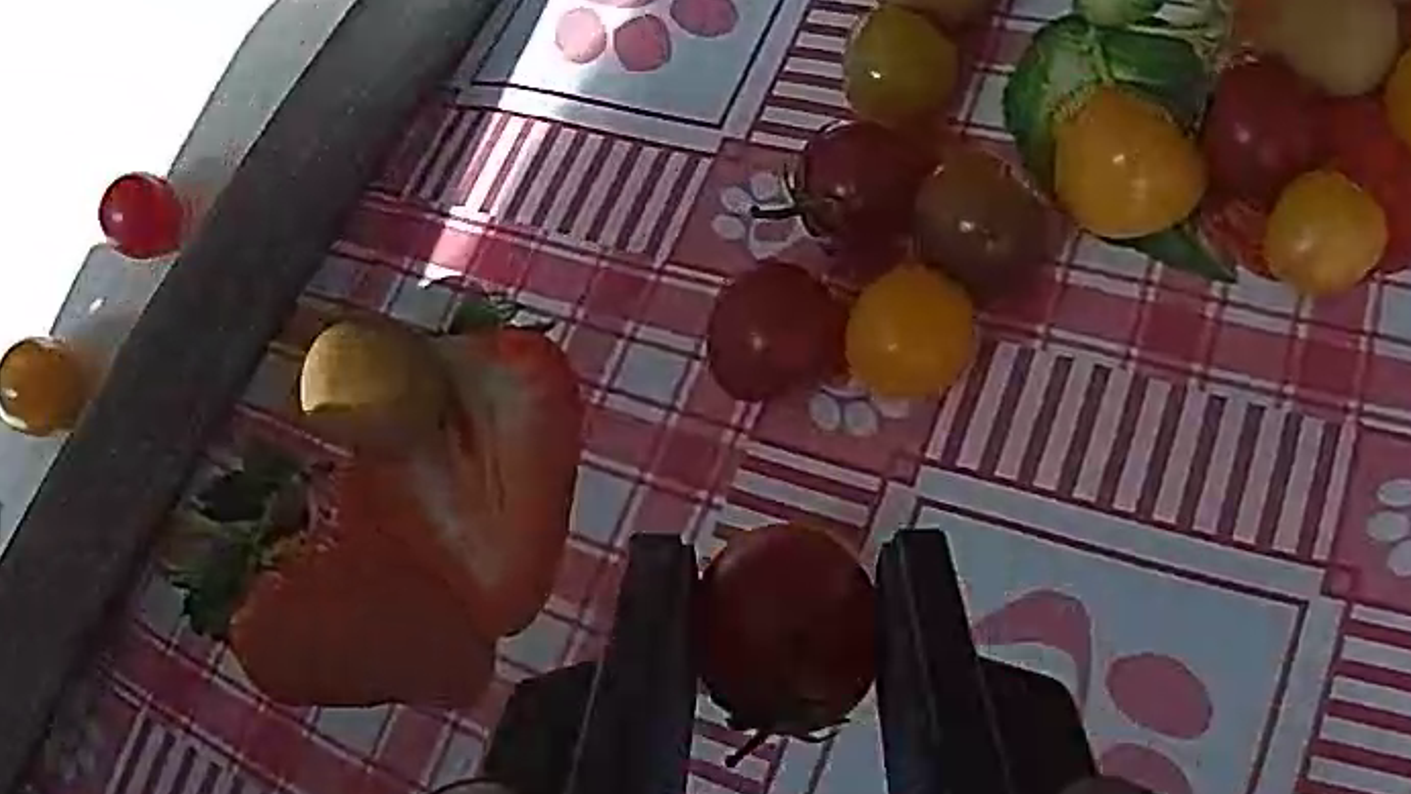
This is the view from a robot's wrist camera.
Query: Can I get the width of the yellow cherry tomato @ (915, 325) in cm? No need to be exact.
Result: ~2 cm
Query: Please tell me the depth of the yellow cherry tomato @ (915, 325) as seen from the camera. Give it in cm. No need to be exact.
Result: ~19 cm
